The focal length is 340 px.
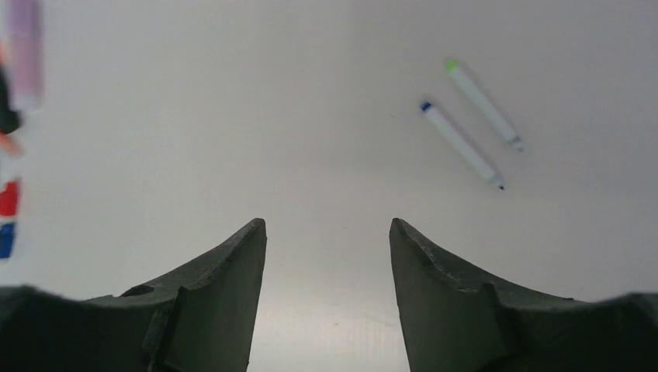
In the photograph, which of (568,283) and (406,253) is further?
(568,283)

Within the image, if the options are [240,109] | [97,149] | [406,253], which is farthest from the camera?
[97,149]

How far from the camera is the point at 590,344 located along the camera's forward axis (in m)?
0.039

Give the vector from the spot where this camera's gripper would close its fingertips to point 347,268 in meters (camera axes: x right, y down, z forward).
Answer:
(0.014, 0.048, 0.114)

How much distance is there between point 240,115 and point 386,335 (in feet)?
0.706

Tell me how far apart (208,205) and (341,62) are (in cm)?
16.6

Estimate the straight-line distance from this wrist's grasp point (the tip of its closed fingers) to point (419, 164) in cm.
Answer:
12.8

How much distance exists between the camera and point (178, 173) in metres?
0.299

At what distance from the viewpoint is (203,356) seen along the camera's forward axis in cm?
7.4

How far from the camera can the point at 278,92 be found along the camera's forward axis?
0.279m

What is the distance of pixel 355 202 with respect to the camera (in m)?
0.263

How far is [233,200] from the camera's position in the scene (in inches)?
11.26

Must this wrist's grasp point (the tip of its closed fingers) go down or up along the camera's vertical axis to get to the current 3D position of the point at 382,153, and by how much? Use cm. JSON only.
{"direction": "up", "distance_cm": 4.3}

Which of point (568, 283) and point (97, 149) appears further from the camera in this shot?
point (97, 149)

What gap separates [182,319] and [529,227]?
241 mm

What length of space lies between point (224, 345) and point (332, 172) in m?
0.189

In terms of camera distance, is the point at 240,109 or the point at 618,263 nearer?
the point at 618,263

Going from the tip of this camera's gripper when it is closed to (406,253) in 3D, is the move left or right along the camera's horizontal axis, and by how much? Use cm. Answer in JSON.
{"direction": "right", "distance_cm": 2.7}

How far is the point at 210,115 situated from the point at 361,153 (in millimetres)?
138

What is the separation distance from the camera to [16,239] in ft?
1.112

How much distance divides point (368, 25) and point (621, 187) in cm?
21.4

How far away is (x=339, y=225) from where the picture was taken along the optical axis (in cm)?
26.6

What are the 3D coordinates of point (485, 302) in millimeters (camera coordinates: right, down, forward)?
(28, 21, 61)

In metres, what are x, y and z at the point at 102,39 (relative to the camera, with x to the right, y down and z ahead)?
(-0.222, -0.143, 0.320)

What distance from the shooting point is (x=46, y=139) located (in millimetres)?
333

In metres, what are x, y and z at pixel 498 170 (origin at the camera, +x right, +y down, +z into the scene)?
(0.120, -0.011, 0.240)

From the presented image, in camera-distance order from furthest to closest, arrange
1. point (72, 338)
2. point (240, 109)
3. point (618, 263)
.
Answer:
point (240, 109) → point (618, 263) → point (72, 338)
